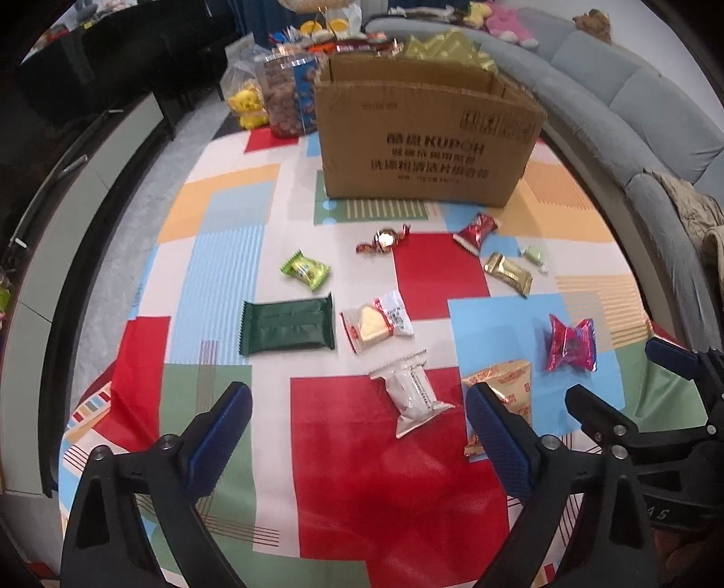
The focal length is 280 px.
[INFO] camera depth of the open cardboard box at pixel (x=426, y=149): 24.7 cm
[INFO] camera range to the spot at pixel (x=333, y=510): 18.8 cm
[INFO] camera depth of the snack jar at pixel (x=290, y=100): 33.0 cm
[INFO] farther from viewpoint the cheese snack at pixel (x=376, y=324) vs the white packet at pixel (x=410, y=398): the cheese snack
